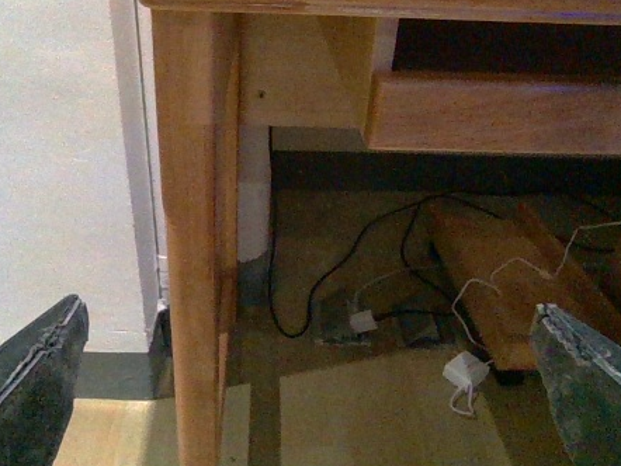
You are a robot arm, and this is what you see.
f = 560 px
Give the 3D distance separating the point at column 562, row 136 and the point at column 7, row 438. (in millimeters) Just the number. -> 352
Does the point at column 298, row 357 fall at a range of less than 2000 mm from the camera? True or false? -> true
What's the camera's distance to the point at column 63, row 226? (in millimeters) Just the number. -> 729
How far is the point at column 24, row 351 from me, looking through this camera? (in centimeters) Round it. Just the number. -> 8
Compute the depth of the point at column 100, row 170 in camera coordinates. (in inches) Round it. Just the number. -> 27
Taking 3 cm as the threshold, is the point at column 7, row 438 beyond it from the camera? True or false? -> true
